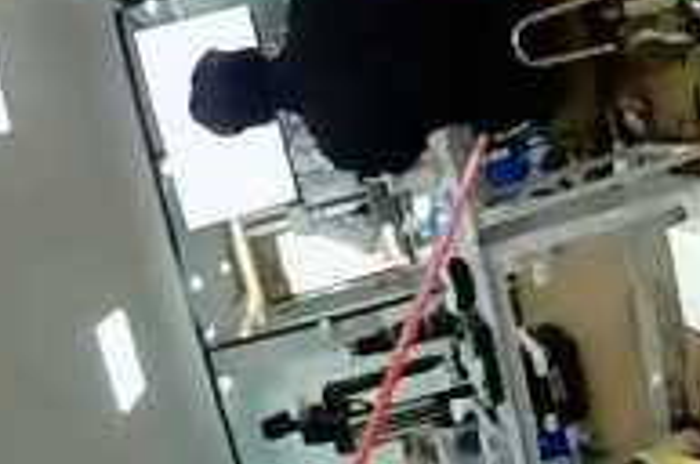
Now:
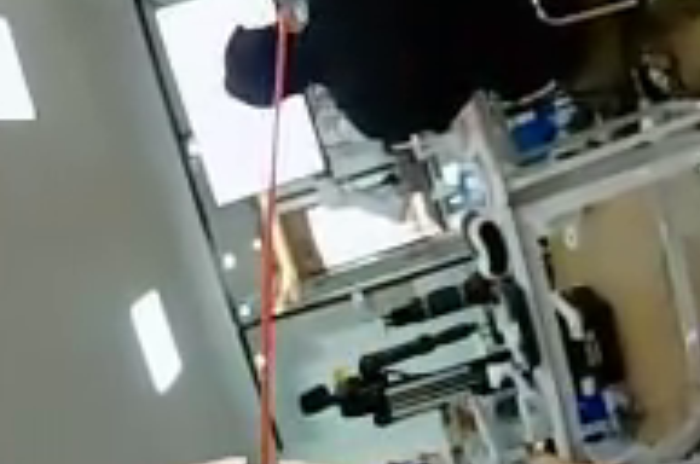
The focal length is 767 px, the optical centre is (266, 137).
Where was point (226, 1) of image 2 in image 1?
[207, 25]
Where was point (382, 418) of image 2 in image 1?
[344, 447]
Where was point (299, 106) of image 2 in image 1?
[273, 134]
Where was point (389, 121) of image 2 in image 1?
[362, 152]
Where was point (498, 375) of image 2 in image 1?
[461, 409]
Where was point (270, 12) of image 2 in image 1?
[249, 37]
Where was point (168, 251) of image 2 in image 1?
[136, 271]
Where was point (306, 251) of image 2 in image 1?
[274, 277]
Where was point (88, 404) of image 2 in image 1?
[51, 420]
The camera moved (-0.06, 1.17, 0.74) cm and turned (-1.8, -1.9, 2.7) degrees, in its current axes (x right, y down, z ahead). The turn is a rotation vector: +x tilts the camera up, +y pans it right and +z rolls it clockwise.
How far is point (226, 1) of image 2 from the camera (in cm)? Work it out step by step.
Match in image 1: (207, 25)
Lens distortion: small
Corrected for the turn = (207, 25) rotated by (1.8, 1.9, -2.7) degrees = (226, 3)
Shift in y = 3 − 1 = 2 px, too small to triangulate
Estimated depth ≈ 218.6 cm
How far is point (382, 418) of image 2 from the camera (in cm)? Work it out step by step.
Match in image 1: (344, 447)
Lens distortion: too large to triangulate
Estimated depth ≈ 393.6 cm
